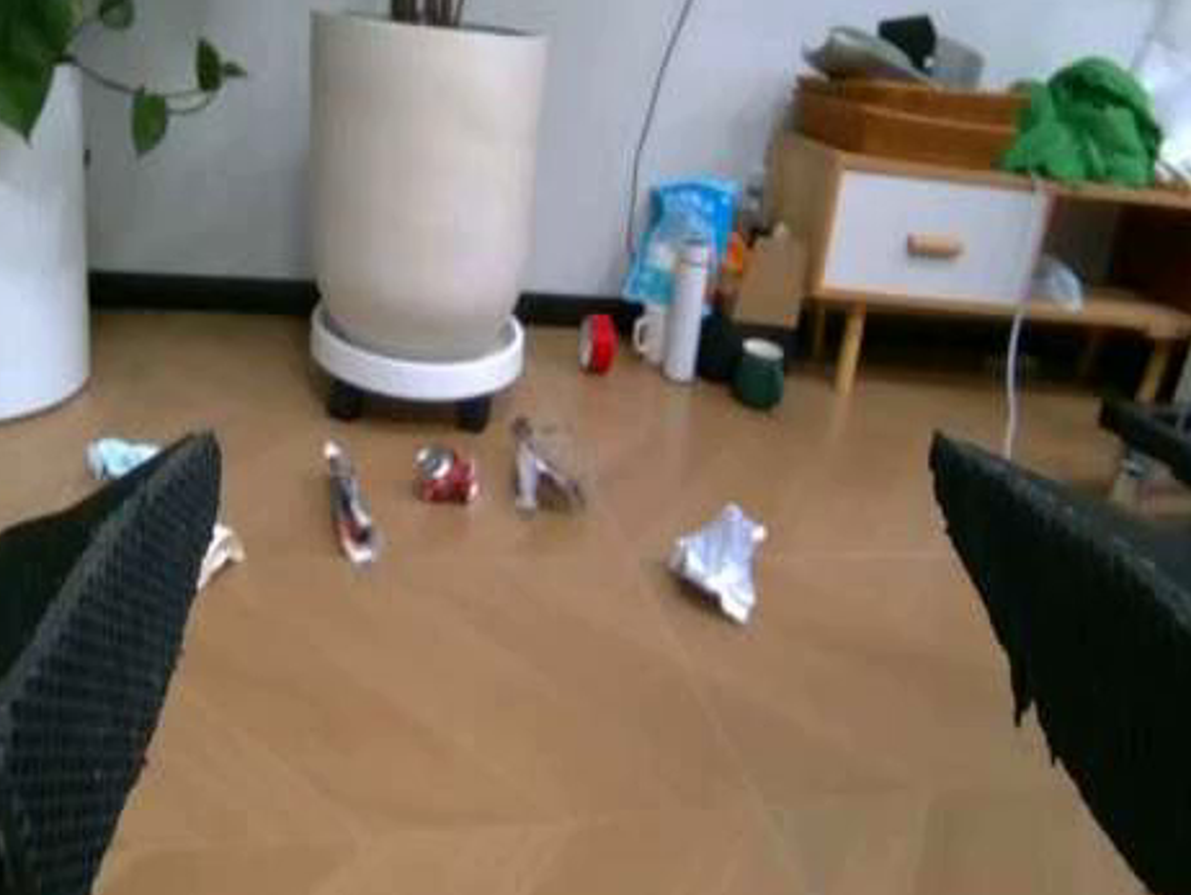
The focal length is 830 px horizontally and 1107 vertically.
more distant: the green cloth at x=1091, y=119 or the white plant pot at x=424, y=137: the green cloth
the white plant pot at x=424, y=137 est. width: 365 millimetres
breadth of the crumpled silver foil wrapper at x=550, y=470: 100 millimetres
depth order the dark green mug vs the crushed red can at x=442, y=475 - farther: the dark green mug
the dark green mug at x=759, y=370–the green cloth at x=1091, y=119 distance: 917 millimetres
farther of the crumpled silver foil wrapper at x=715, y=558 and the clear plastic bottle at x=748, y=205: the clear plastic bottle
